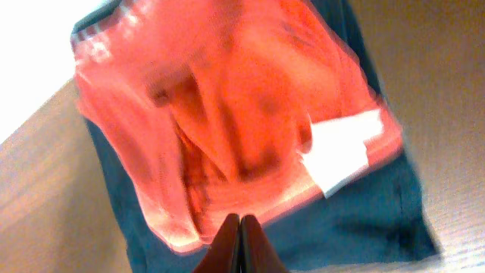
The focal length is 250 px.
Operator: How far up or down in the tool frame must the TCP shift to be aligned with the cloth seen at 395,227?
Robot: down: 0.071 m
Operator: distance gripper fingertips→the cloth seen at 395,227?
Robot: 0.155 m
